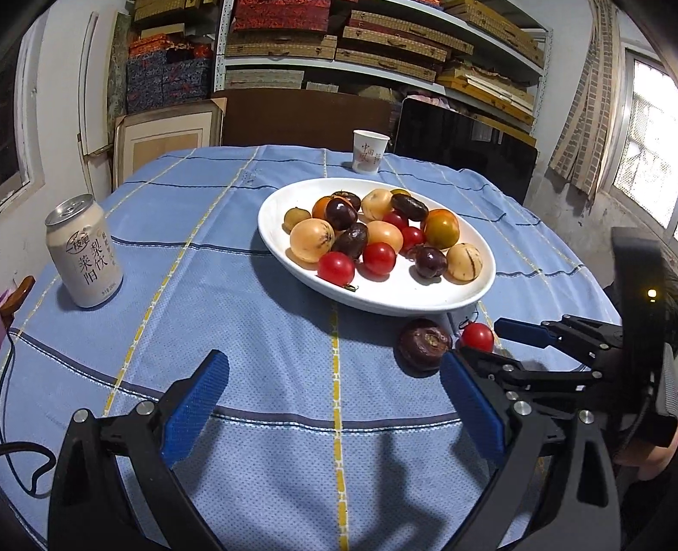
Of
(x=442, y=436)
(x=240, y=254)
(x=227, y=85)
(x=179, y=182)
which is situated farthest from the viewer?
(x=227, y=85)

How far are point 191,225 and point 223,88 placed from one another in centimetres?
120.2

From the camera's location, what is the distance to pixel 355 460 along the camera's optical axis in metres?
0.126

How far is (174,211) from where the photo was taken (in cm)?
29.9

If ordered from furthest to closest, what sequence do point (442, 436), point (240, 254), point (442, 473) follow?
point (240, 254) → point (442, 436) → point (442, 473)

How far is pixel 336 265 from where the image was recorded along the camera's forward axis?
8.03 inches

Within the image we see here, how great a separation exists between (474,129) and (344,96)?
2.353 feet

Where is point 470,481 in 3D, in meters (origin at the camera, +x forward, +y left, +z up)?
(0.114, -0.085, -0.131)

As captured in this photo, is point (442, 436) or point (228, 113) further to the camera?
point (228, 113)

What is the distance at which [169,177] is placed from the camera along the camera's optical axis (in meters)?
0.382

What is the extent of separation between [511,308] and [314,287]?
22.5 centimetres

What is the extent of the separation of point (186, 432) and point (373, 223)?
24.0 cm

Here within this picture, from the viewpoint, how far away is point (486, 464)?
123 mm

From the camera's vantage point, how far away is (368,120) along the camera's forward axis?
3.819ft

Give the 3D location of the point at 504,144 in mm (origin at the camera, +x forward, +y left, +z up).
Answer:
(1199, -981, 778)

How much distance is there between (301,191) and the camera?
320 mm

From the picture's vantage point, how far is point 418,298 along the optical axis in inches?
9.02

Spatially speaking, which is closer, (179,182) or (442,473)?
(442,473)

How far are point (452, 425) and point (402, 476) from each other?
5.2 cm

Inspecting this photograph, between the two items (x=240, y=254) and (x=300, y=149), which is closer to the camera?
(x=240, y=254)

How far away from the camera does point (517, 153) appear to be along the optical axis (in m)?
1.233

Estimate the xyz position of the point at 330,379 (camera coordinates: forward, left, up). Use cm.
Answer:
(16.7, 0.5, -6.9)

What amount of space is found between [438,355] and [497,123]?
1617 millimetres
